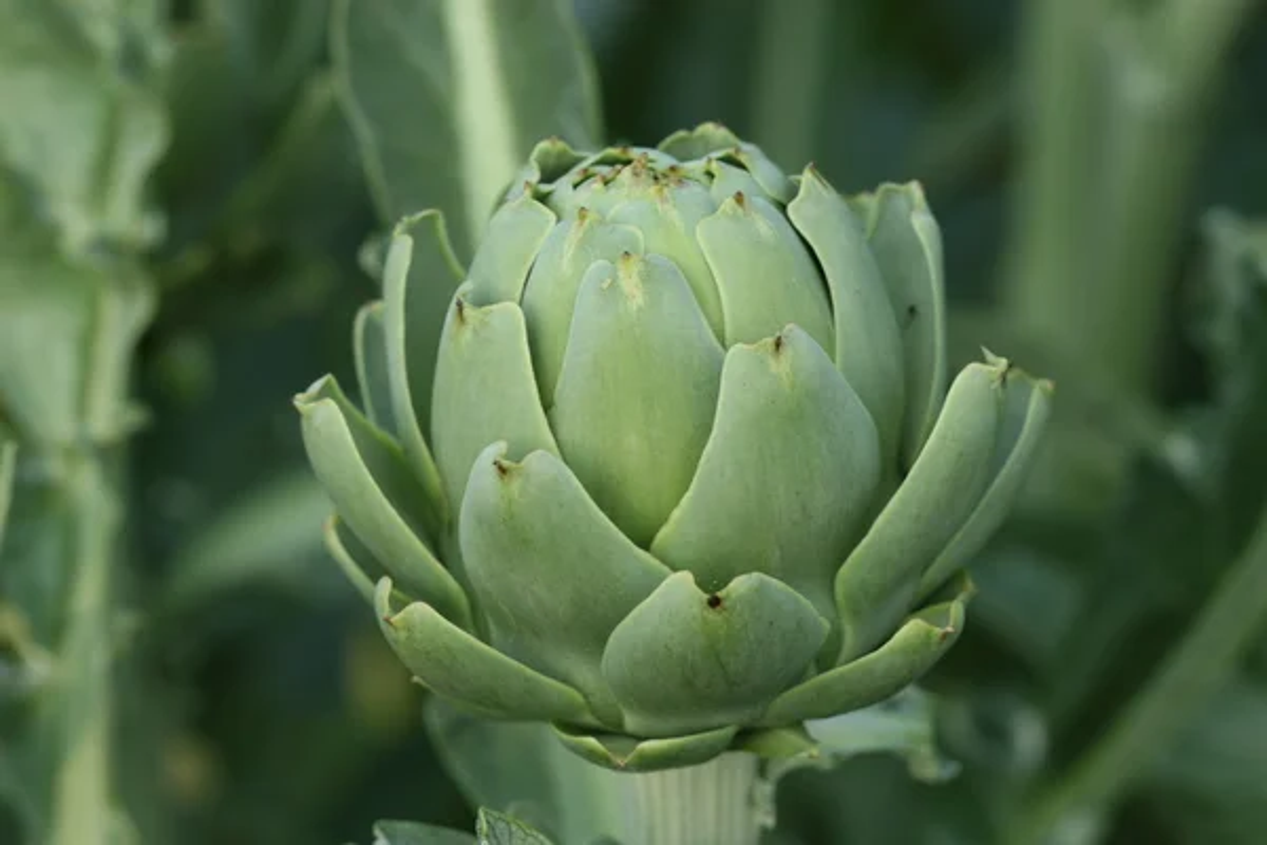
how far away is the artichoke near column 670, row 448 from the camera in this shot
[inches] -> 15.5 inches.
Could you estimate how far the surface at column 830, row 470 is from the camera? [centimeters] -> 39.3 centimeters.
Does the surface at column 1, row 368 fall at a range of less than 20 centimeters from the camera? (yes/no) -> No.
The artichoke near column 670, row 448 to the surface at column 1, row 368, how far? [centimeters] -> 18.3 centimeters.
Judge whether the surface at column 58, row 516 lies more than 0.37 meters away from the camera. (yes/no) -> Yes.
